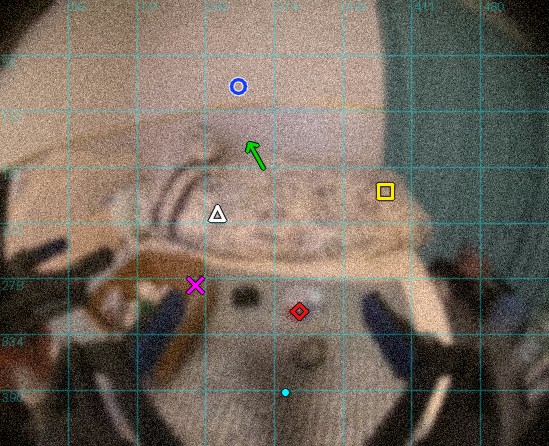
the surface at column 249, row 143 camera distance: 132.2 centimetres
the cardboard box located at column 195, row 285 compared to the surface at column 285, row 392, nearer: The surface at column 285, row 392
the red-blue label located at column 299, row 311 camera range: 44.8 centimetres
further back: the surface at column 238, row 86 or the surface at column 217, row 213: The surface at column 238, row 86
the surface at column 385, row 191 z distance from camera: 74.8 centimetres
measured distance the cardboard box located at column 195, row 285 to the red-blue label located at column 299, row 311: 23.7 centimetres
